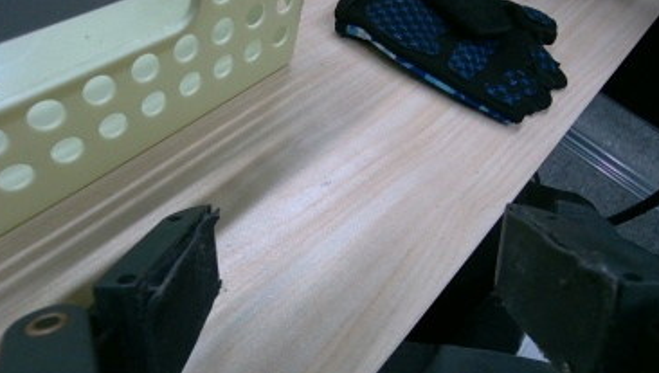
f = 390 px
Operator: What distance separates the cream perforated plastic basket @ (116, 90) from the camera?
Robot: Roughly 11.5 cm.
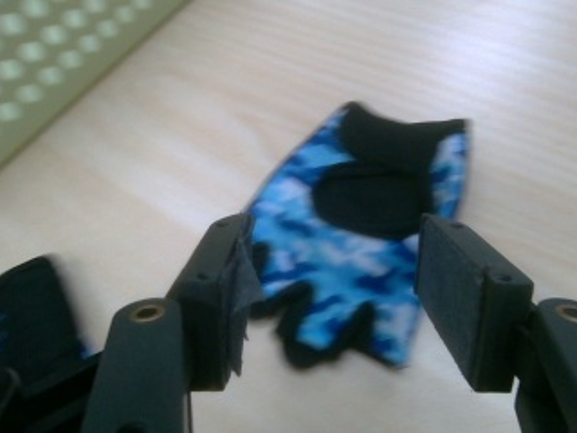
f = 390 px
Operator: What distance separates pixel (381, 175) from the camera?
Robot: Roughly 17.6 cm.
